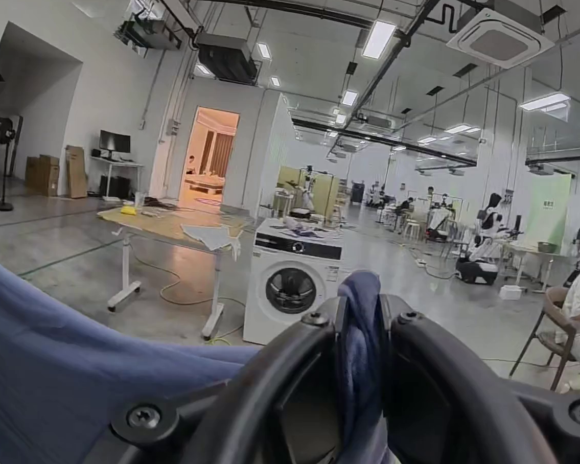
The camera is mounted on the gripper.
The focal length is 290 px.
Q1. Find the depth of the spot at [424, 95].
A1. Approximately 772 centimetres.

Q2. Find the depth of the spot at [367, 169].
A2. Approximately 822 centimetres.

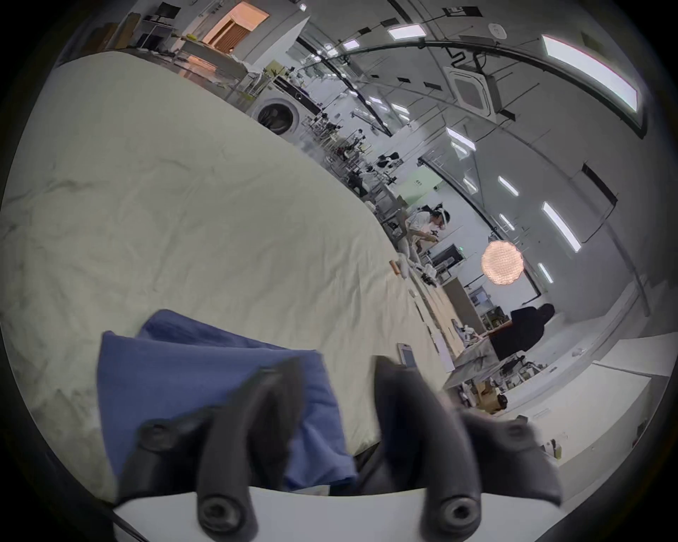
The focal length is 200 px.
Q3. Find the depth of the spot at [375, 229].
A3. Approximately 109 centimetres.

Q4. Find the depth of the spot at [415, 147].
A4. Approximately 628 centimetres.

